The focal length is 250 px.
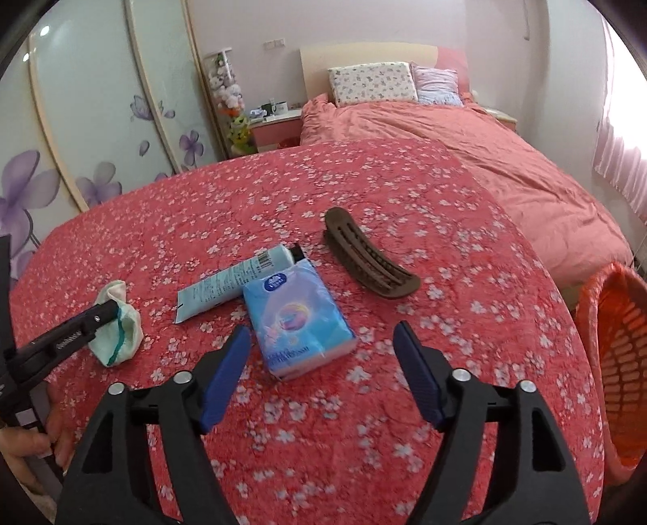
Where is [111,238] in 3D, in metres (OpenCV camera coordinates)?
(-0.327, -0.038, 0.279)

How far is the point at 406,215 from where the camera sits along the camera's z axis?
225 mm

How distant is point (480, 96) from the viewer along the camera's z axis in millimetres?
1611

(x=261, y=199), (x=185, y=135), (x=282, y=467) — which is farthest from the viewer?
(x=185, y=135)

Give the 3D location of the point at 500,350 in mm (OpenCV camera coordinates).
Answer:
(113, 56, 124)

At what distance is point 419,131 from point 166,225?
3.991 feet

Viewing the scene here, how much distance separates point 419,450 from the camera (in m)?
0.096

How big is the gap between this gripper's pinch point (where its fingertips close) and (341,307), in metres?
0.038

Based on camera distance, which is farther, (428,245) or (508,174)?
(508,174)

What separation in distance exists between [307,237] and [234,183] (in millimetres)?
172

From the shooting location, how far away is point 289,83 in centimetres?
162.1

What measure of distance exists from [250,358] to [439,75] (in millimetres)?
2238

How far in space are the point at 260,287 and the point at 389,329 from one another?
8.6 centimetres

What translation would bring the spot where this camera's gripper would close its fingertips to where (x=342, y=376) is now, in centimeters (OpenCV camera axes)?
(0.9, 2.8, 0.3)

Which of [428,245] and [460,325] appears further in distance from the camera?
[428,245]

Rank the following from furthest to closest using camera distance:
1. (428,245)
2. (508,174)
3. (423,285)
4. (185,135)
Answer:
(185,135)
(508,174)
(428,245)
(423,285)

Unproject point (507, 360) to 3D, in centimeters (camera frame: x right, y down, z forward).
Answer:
(11.7, 6.2, 11.9)

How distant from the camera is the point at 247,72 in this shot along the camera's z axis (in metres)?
1.503

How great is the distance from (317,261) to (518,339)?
16.3 cm

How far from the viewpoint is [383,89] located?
1.454m

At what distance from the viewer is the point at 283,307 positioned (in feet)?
0.465

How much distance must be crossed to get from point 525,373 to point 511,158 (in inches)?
46.14

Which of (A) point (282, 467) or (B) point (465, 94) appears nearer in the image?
(A) point (282, 467)

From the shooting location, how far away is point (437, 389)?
6.7 centimetres

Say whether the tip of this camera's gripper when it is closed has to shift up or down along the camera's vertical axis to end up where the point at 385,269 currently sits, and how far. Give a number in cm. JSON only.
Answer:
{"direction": "up", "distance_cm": 3.2}

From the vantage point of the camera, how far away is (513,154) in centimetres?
86.0

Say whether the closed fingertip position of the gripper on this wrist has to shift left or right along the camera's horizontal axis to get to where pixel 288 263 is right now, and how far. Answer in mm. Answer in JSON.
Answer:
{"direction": "left", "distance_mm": 25}
